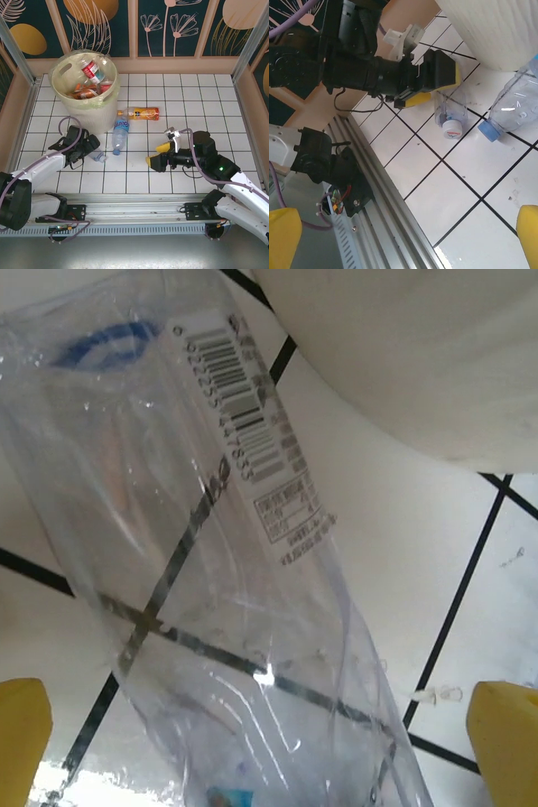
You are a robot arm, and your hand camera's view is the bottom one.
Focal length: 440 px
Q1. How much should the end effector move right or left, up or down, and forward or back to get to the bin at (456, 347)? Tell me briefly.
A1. Shift 43 millimetres right, 67 millimetres up and 36 millimetres forward.

